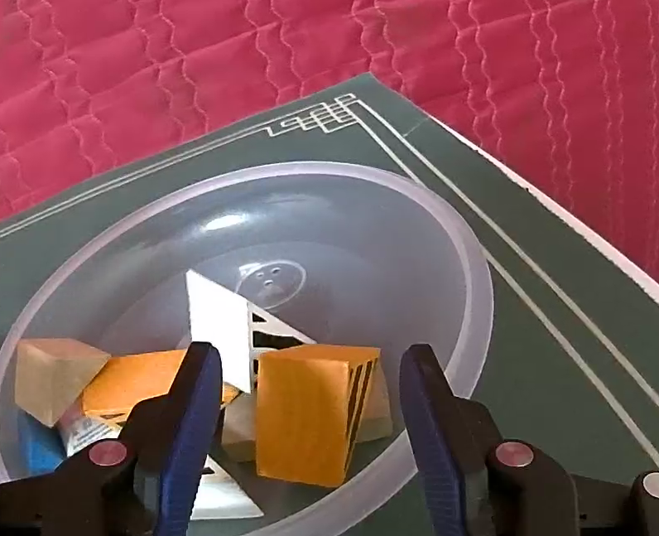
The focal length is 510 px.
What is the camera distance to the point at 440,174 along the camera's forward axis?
0.974ft

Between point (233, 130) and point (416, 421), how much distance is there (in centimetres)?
39.3

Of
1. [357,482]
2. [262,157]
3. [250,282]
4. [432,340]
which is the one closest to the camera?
[357,482]

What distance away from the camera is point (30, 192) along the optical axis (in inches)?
17.57

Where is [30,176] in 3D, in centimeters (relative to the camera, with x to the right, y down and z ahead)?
(-29.7, -8.6, 43.9)

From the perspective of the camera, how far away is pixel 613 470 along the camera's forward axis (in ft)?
0.445

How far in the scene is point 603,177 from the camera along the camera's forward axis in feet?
2.004

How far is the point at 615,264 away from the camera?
0.202 meters

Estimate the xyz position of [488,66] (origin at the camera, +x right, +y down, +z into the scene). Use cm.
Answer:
(17.2, -21.1, 49.5)

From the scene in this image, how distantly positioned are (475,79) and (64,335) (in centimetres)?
45.8

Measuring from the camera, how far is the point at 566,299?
0.198 m

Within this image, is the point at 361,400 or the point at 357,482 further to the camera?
the point at 361,400

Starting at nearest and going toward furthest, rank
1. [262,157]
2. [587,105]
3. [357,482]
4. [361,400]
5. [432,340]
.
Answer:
[357,482], [361,400], [432,340], [262,157], [587,105]

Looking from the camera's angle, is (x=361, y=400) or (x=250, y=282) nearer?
(x=361, y=400)

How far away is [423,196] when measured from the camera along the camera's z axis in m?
0.223

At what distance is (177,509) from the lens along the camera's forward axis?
75mm

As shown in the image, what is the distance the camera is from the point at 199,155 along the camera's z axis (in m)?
0.424

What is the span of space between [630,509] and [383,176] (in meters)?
0.196

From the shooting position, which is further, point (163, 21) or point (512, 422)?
point (163, 21)

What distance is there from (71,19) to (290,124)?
0.228 meters

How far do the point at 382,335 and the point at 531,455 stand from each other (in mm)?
132

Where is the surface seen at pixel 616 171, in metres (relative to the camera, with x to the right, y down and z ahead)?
(0.395, -0.124, 0.612)

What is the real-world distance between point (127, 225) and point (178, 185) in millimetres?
118
